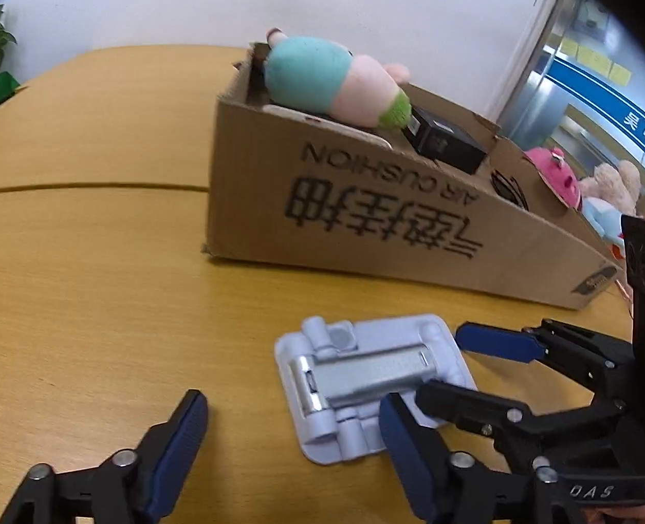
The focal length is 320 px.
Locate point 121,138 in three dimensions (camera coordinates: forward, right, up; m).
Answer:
(0.237, -0.182, 0.124)

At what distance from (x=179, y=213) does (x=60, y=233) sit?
3.28 inches

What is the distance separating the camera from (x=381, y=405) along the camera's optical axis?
0.112 m

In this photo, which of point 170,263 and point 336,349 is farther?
point 170,263

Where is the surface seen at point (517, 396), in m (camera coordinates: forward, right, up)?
(0.173, 0.137, -0.085)

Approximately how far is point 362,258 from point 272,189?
7.0cm

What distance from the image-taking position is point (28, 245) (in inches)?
5.34

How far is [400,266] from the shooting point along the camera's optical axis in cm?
19.3

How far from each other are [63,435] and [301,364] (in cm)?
11.0

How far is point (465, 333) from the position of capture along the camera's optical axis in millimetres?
183

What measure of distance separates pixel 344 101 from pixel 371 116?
1.46 inches

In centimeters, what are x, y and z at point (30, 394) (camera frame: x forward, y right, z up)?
(8.6, -13.1, -5.4)

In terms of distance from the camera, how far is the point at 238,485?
9.7 cm

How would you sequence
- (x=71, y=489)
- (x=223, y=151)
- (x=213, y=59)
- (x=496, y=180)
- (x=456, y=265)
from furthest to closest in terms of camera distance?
(x=213, y=59) → (x=496, y=180) → (x=456, y=265) → (x=223, y=151) → (x=71, y=489)

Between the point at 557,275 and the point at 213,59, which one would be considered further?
the point at 213,59

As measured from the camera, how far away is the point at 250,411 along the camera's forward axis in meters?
0.121

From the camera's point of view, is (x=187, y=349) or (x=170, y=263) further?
(x=170, y=263)

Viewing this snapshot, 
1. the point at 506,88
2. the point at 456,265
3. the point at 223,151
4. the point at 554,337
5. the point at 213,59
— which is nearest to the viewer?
the point at 223,151

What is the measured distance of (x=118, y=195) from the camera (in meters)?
0.186

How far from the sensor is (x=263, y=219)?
151 mm

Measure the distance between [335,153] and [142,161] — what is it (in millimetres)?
180

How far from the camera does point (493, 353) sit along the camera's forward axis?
6.71 inches

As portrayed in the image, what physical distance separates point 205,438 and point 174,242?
0.376 feet
